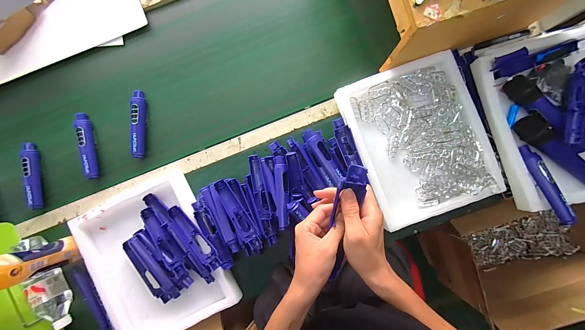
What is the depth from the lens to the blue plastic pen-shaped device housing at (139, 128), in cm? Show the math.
Edges: (138, 90), (138, 158)
Physical span parallel to the image plane: about 17.3 cm
Span in pixels = 158 - 90 = 68 px
Focal length: about 250 px
Distance = focal length * physical span / span in pixels = 250 * 17.3 / 68 = 63.6 cm
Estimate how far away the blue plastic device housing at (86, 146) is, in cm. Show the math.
Edges: (80, 112), (93, 179)
Physical span parallel to the image plane: about 17.3 cm
Span in pixels = sqrt((93 - 80)^2 + (179 - 112)^2) = 68 px
Distance = focal length * physical span / span in pixels = 250 * 17.3 / 68 = 63.6 cm
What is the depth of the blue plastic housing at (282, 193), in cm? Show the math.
Edges: (280, 155), (284, 230)
Physical span parallel to the image plane: about 17.5 cm
Span in pixels = sqrt((284 - 280)^2 + (230 - 155)^2) = 75 px
Distance = focal length * physical span / span in pixels = 250 * 17.5 / 75 = 58.3 cm
